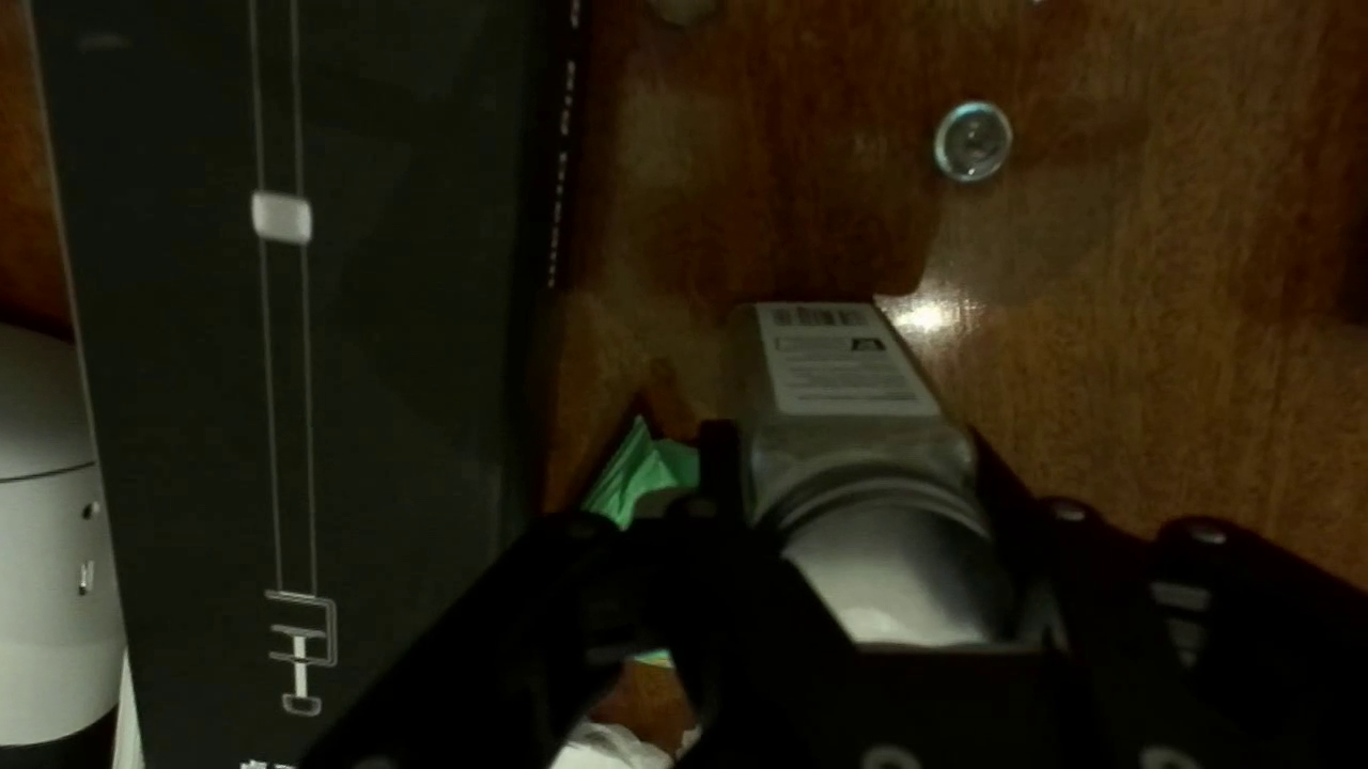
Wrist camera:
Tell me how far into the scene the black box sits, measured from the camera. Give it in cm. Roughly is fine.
14 centimeters.

